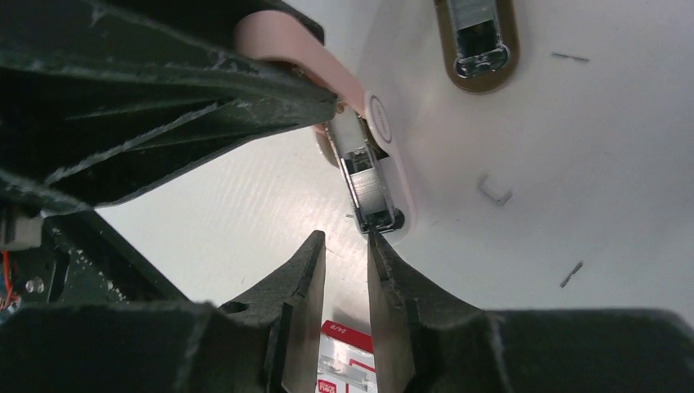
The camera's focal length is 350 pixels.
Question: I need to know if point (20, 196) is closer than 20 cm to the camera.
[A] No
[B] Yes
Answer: B

